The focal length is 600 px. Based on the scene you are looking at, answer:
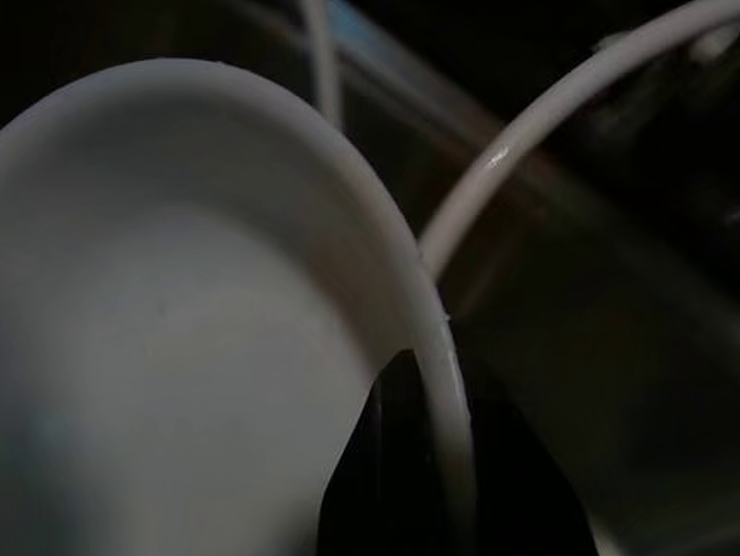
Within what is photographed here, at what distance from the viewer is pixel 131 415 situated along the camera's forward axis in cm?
13.4

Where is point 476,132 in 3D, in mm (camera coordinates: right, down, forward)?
(53, -72, 294)

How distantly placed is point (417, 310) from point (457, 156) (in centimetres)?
22.9

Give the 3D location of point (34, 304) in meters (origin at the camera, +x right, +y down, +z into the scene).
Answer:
(-0.074, 0.006, 0.133)

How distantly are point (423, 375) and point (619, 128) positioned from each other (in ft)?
0.95

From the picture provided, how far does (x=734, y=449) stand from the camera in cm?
34.4

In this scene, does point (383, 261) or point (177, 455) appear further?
point (177, 455)

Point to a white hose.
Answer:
(589,80)

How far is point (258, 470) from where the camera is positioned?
0.401 ft

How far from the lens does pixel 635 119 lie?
322mm

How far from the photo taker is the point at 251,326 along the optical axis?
128 millimetres

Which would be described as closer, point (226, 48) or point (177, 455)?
point (177, 455)

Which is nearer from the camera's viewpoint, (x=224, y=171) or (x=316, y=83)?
(x=224, y=171)

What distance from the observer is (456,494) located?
0.243 feet

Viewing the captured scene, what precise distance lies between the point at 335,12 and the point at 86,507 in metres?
0.23

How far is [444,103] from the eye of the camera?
0.961 feet

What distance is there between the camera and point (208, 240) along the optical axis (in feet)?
0.42

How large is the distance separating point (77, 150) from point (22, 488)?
74 millimetres
